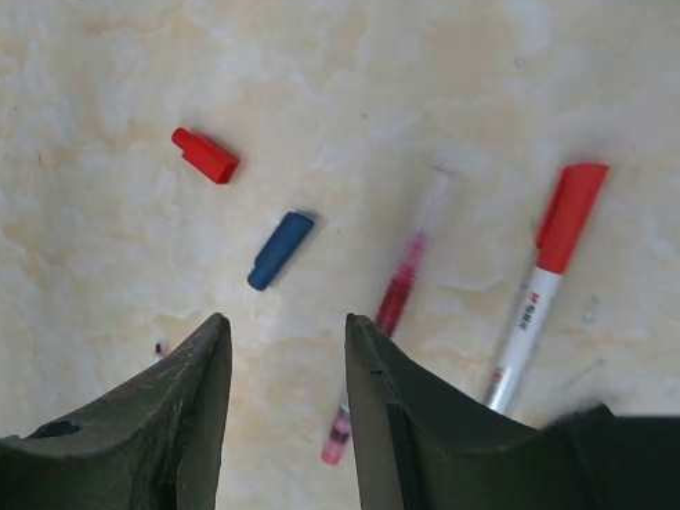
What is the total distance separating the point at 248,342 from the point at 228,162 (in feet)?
0.288

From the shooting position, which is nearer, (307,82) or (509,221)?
(509,221)

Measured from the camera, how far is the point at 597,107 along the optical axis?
0.202 m

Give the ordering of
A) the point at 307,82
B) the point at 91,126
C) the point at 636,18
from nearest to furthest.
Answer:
1. the point at 636,18
2. the point at 307,82
3. the point at 91,126

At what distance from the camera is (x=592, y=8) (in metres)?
0.199

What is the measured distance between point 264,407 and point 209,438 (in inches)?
6.33

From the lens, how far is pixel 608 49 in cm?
19.8

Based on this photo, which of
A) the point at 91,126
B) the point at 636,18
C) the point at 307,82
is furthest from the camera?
the point at 91,126

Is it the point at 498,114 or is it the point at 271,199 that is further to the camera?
the point at 271,199

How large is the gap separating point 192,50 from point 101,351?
0.173 meters

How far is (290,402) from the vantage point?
26.2cm

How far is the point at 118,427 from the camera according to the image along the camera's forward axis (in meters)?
0.075

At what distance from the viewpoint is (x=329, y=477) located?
0.260 meters

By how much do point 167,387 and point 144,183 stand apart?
20.5 cm

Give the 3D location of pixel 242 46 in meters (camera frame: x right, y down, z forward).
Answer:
(-0.045, -0.096, 0.247)

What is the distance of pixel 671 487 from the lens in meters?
0.033

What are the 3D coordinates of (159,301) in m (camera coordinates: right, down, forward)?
(-0.096, 0.025, 0.281)

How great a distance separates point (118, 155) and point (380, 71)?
0.146 m

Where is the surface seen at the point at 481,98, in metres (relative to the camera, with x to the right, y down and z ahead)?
(0.055, -0.061, 0.215)

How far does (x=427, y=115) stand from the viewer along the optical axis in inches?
8.77

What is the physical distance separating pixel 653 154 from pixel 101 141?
254 mm

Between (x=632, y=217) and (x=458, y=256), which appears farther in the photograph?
(x=458, y=256)

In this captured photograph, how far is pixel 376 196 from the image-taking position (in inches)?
9.22
